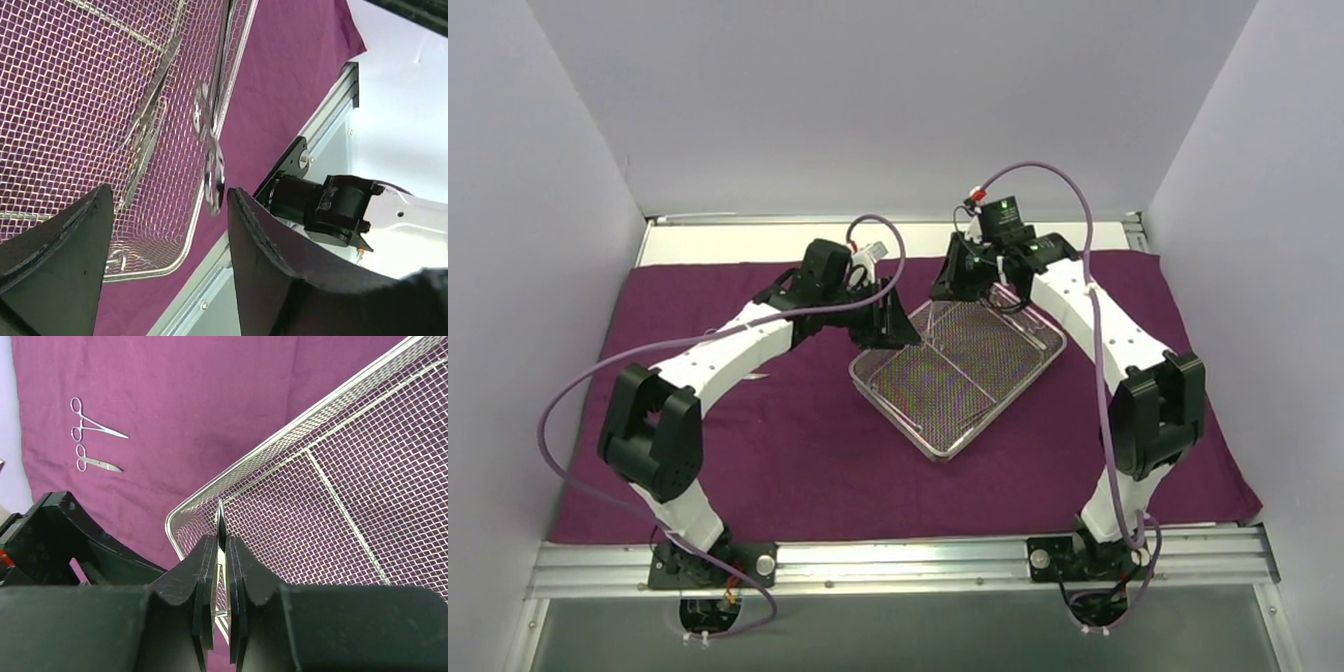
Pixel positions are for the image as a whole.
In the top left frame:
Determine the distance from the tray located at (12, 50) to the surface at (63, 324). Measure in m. Close to 0.211 meters.
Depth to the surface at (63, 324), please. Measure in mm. Maybe 90 millimeters.
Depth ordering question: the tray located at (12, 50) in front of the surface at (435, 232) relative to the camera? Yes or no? Yes
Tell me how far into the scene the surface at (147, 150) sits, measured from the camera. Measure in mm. 353 millimeters, roughly.
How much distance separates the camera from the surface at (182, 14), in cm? 35.4 centimeters.
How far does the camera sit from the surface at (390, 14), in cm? Close to 64.5 centimeters.
